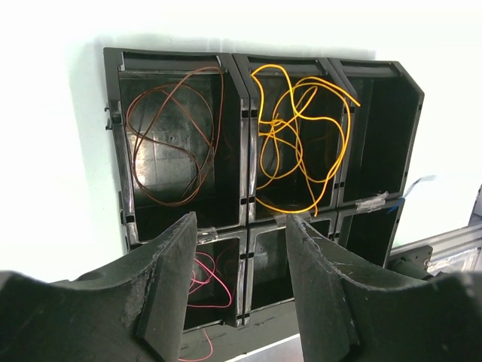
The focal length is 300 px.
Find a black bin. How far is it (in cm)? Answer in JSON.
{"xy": [166, 169], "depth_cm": 34.1}
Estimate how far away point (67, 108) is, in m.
0.285
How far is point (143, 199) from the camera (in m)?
0.338
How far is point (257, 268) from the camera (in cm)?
44.6
